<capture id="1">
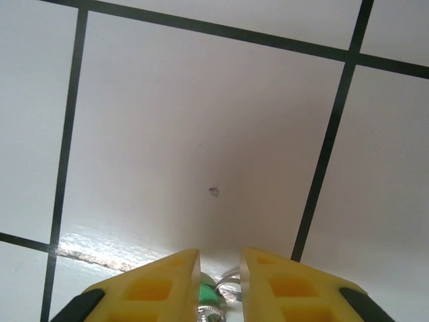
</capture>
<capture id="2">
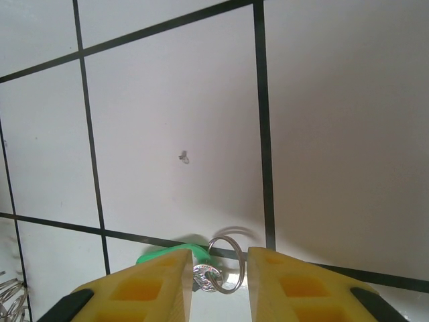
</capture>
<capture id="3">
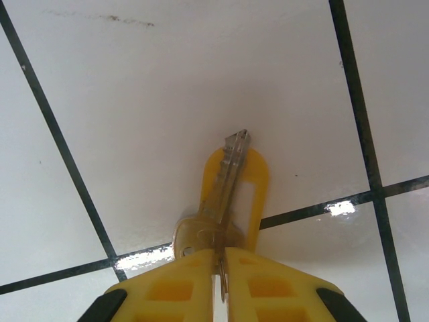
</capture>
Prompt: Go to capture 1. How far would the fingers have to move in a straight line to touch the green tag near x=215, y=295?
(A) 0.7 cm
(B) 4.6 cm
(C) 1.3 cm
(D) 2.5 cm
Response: D

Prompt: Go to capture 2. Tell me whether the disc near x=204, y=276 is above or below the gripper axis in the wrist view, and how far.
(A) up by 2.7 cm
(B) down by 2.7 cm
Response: B

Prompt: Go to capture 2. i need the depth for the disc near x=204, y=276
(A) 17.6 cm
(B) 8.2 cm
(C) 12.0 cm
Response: C

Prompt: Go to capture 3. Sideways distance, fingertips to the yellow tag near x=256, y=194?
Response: right by 1.2 cm

